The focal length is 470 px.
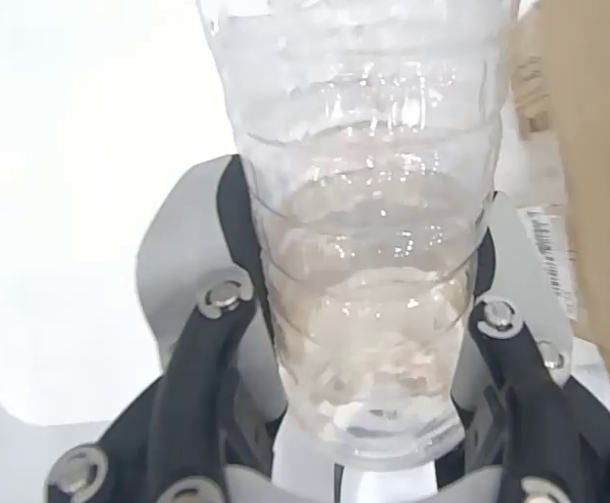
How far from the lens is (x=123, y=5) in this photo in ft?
1.388

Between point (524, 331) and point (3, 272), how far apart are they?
18.14 inches

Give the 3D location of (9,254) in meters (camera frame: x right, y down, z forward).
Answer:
(-0.255, 0.002, 0.434)

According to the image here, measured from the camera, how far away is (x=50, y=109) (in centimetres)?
42.8

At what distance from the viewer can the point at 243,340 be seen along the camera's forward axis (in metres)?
0.092

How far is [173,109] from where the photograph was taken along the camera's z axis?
0.430 metres

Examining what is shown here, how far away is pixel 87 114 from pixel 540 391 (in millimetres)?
446

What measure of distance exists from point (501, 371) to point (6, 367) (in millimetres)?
469

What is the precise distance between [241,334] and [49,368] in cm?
41.6

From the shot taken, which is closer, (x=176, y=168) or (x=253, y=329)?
(x=253, y=329)

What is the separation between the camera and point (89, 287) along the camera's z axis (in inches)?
17.22

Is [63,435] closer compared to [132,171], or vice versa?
[132,171]

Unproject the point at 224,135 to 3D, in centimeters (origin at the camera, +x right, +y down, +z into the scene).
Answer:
(-7.3, -10.6, 43.2)

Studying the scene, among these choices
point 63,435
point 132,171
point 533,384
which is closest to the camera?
point 533,384

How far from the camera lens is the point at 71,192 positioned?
0.432 m

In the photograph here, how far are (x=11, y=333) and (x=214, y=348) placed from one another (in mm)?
426

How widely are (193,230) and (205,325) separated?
0.092 ft

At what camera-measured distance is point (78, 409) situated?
443mm

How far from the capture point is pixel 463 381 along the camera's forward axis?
0.094m

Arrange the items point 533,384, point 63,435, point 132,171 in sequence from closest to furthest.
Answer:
point 533,384
point 132,171
point 63,435

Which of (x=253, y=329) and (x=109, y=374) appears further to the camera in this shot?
(x=109, y=374)

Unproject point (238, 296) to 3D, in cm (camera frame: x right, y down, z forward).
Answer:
(-1.3, 0.9, 9.6)

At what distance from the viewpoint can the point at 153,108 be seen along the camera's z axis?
42.9 centimetres
